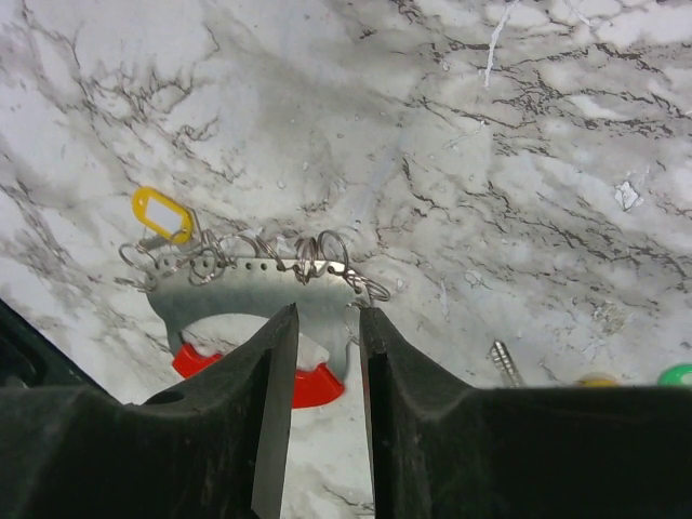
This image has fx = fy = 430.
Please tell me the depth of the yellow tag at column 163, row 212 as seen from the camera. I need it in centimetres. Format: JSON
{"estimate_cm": 25.7}
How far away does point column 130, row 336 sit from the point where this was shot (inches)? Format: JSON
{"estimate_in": 11.3}
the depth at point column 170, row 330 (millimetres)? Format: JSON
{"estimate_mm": 272}
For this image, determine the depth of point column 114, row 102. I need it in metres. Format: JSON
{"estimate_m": 0.256}
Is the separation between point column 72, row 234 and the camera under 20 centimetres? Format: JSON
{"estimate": false}
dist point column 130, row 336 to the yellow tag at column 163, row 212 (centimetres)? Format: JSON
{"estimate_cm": 9.4}
